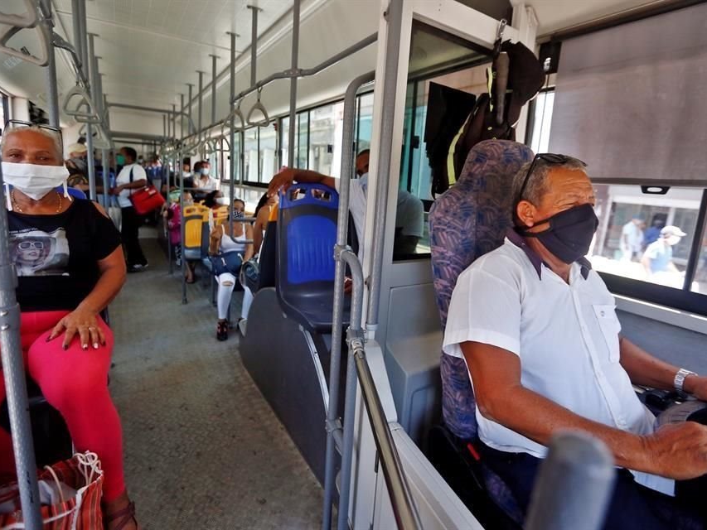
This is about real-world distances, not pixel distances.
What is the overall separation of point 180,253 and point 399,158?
4.03 metres

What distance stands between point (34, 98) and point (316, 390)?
6.74 meters

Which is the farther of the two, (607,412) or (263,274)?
(263,274)

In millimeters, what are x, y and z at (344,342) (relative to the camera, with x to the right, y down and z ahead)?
(-38, 323, 1707)

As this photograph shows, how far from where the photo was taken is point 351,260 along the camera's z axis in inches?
44.9

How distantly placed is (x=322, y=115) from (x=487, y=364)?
5.18 metres

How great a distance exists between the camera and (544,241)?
1.11 meters

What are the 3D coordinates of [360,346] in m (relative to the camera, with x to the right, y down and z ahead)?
(0.02, 0.21, 1.08)

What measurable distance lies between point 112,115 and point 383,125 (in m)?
12.4

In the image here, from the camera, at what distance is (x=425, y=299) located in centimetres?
155

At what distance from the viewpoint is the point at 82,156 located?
4.64 m

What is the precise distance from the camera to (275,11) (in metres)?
3.50

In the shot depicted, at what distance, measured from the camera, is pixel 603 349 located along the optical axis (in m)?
1.16

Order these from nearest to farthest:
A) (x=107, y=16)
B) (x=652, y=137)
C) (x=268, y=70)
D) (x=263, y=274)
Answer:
(x=652, y=137)
(x=263, y=274)
(x=107, y=16)
(x=268, y=70)

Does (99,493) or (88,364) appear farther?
(88,364)

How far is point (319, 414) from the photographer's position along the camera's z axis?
5.69 feet

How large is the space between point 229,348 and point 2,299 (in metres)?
2.48

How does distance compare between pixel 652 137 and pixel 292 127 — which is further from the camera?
pixel 292 127

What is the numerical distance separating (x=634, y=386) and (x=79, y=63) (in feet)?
11.1

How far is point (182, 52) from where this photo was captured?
4.94 m

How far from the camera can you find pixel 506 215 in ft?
4.39

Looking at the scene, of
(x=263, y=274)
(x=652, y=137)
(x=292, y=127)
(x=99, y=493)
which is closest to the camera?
(x=99, y=493)

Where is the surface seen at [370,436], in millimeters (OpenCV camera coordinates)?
(51, 528, 1264)
